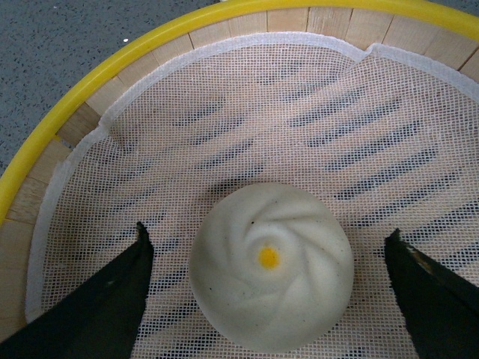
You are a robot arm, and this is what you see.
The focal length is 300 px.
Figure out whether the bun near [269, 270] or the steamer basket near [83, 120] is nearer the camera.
Pretty sure it's the bun.

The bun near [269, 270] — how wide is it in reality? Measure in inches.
2.1 in or so.

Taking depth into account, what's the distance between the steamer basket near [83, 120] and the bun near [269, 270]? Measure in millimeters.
Estimated: 96 mm.

